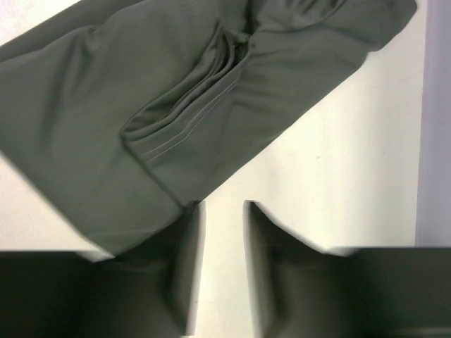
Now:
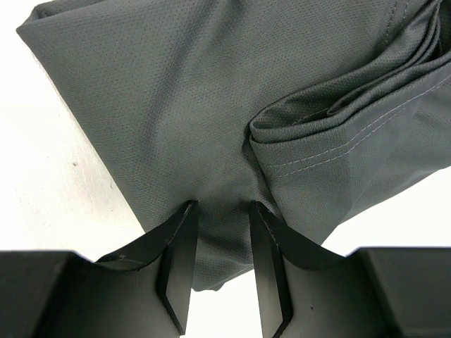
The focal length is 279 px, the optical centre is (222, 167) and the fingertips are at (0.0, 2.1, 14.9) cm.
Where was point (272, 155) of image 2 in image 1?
[139, 150]
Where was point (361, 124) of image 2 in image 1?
[189, 117]
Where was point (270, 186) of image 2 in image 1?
[147, 169]
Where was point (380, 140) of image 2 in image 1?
[211, 124]
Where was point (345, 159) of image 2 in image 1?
[187, 140]
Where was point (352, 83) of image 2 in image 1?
[180, 91]
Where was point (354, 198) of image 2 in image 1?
[208, 165]
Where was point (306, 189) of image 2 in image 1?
[172, 165]
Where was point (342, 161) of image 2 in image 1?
[186, 142]
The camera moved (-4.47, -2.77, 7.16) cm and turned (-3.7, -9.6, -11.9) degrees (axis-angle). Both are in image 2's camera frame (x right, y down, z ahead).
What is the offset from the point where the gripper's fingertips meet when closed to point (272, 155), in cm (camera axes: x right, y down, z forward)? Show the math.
Match in image 1: (139, 150)
Lens distortion: small
Corrected for the turn = (139, 150) rotated by (3.7, 9.6, 11.9) degrees = (194, 121)
Disparity in x = 194 − 272 = -78 px
Pixels from centre = 194 − 222 = -28 px
Depth = (focal length × move right − pixels from centre × move ahead) / disparity = (279 × (-4.47) − (-28) × 7.16) / (-78) = (-1247.13 − (-200.48)) / (-78) = -1046.65 / (-78) = 13.4 cm
Right of the camera = (x − centre x) × depth / focal length = (272 − 222) × 13.4 / 279 = 2.4 cm
Down from the camera = (y − centre y) × depth / focal length = (155 − 167) × 13.4 / 279 = -0.6 cm
From the fingertips = (right, down, depth) − fingertips = (2.4, -0.6, 13.4) − (0.0, 2.1, 14.9) = (2.4, -2.7, -1.5) cm
Between the fingers? no
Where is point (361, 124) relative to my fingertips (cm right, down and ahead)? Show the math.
Match in image 1: (189, 117)
Lens distortion: small
Corrected for the turn = (189, 117) rotated by (3.7, 9.6, 11.9) degrees = (248, 97)
Disparity in x = 248 − 361 = -113 px
Pixels from centre = 248 − 222 = 26 px
Depth = (focal length × move right − pixels from centre × move ahead) / disparity = (279 × (-4.47) − 26 × 7.16) / (-113) = (-1247.13 − 186.16) / (-113) = -1433.29 / (-113) = 12.7 cm
Right of the camera = (x − centre x) × depth / focal length = (361 − 222) × 12.7 / 279 = 6.3 cm
Down from the camera = (y − centre y) × depth / focal length = (124 − 167) × 12.7 / 279 = -2.0 cm
From the fingertips = (right, down, depth) − fingertips = (6.3, -2.0, 12.7) − (0.0, 2.1, 14.9) = (6.3, -4.1, -2.2) cm
Between the fingers? no
